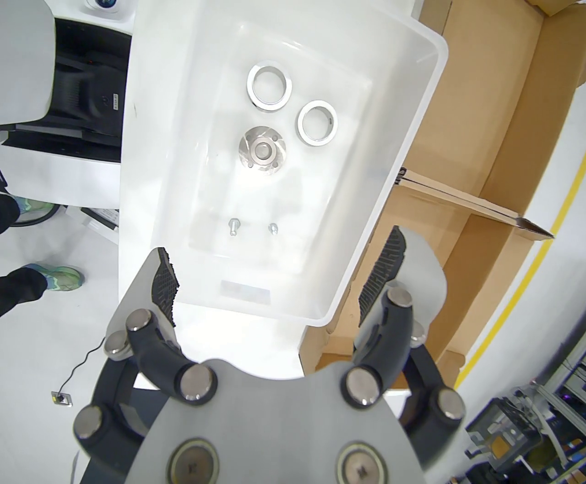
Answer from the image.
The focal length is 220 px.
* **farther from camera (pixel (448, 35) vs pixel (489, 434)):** Pixel (489, 434).
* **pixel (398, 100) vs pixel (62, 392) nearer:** Pixel (398, 100).
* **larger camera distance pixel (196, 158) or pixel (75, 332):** Pixel (75, 332).
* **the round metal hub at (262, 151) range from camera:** 251 mm.
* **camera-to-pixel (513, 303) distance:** 1443 mm.
